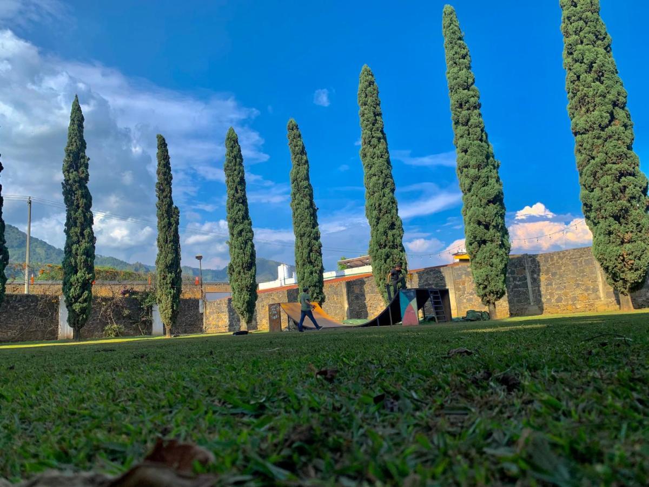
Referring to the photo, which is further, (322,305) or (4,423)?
(322,305)

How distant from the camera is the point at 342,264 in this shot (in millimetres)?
49219

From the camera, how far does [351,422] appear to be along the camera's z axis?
1118mm

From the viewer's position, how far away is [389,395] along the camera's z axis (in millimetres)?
1402

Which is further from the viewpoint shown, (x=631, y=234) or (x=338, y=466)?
(x=631, y=234)

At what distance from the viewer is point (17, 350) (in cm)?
843

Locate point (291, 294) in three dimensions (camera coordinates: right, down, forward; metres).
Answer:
(-1.75, 2.66, 23.58)

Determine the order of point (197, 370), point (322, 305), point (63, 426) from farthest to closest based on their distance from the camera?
1. point (322, 305)
2. point (197, 370)
3. point (63, 426)

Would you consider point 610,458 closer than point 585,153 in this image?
Yes

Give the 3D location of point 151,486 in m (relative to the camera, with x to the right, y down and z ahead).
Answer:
(-0.26, 0.36, 0.66)

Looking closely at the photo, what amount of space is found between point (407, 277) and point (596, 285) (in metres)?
6.64

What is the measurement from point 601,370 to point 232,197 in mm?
22060

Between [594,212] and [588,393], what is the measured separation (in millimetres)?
14206

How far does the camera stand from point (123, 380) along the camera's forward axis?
2.29 m

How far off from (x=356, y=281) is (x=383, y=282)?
2.86 metres

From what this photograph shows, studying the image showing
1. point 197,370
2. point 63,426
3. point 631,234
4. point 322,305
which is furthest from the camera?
point 322,305

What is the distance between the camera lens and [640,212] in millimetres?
12602

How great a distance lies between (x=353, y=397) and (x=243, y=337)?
7726 millimetres

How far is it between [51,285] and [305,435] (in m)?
31.8

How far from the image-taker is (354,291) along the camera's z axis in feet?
66.9

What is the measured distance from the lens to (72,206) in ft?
60.6

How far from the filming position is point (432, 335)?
519 cm

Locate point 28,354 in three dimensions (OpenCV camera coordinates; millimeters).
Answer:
(-4039, 1516, 6109)
